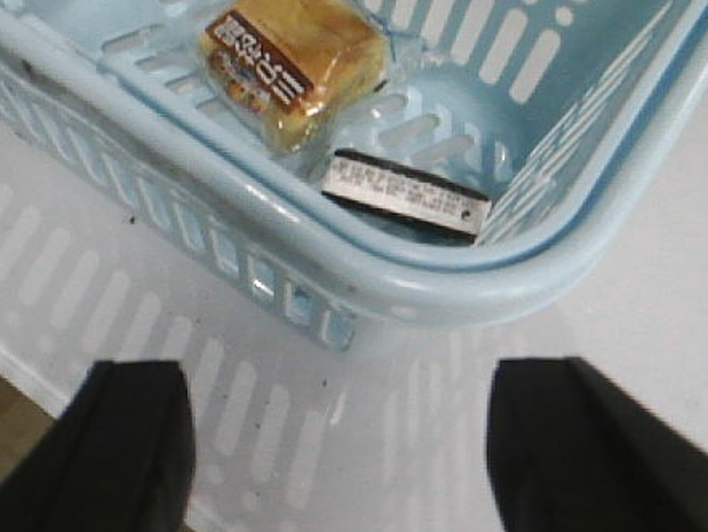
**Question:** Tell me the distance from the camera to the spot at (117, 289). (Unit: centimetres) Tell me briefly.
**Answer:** 37.9cm or so.

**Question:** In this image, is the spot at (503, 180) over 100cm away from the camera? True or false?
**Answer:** false

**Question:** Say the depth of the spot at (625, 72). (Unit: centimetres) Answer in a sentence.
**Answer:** The camera is 27.4cm from the spot at (625, 72).

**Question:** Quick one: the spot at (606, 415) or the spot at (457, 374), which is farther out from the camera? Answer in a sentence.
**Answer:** I think the spot at (457, 374).

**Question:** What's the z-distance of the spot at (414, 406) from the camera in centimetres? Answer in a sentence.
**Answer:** I'd say 37.8cm.

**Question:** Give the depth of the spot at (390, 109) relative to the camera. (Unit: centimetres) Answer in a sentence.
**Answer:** That's 43.2cm.

